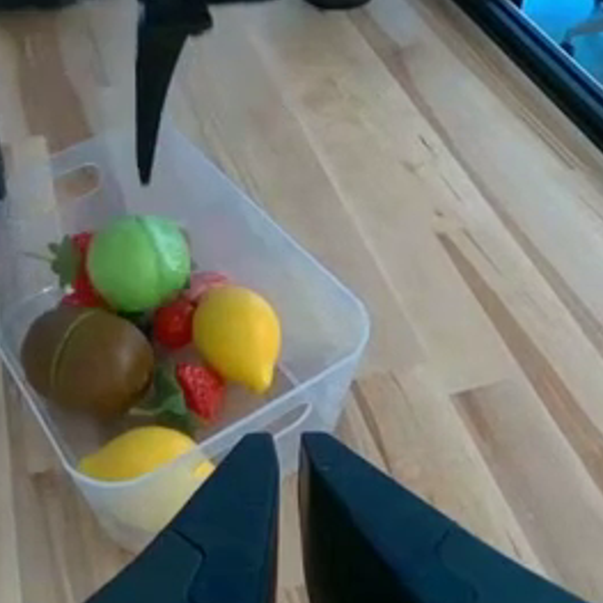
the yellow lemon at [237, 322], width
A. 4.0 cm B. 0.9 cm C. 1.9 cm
A
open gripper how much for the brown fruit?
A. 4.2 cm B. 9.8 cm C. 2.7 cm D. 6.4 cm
D
